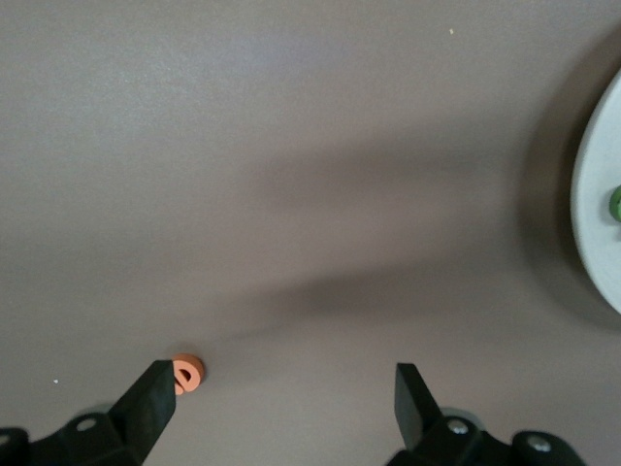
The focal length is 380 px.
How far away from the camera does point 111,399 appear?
25.7cm

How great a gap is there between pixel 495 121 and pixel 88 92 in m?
0.22

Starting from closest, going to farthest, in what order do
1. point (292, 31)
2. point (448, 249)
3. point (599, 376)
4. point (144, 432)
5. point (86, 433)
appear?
point (86, 433), point (144, 432), point (292, 31), point (448, 249), point (599, 376)

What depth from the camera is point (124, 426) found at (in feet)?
0.37

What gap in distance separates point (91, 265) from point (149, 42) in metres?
0.14

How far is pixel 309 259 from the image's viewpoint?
22.9cm

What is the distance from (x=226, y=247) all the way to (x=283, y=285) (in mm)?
42

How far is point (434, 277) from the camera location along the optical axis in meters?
0.23

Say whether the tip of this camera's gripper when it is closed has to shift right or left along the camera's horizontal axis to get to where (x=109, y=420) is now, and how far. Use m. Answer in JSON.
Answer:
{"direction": "left", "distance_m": 0.048}

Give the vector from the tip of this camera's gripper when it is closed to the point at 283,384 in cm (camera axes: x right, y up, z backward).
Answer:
(-0.9, -4.2, -9.0)

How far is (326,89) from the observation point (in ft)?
0.67

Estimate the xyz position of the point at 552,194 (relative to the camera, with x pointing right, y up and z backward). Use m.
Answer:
(0.140, 0.023, -0.217)

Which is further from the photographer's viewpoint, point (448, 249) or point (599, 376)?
point (599, 376)

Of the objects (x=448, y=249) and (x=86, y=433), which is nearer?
(x=86, y=433)

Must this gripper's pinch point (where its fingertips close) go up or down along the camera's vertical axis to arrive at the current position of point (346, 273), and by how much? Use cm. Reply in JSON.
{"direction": "up", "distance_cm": 3.6}

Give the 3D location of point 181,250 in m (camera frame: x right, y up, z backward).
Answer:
(-0.079, -0.010, -0.228)

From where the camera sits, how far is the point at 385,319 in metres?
0.24

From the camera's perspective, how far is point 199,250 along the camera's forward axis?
228 millimetres

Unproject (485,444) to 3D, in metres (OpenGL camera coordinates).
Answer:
(0.047, -0.057, -0.101)

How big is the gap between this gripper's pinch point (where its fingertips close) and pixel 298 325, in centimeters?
7.8

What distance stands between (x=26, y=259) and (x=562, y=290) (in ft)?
1.09

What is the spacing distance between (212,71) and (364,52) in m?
0.08

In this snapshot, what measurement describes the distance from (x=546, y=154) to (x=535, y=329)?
112mm

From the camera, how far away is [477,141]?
21.0 cm

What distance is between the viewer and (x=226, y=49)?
0.646 feet

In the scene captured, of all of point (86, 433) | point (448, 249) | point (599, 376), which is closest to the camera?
point (86, 433)

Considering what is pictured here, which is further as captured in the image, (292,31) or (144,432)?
(292,31)
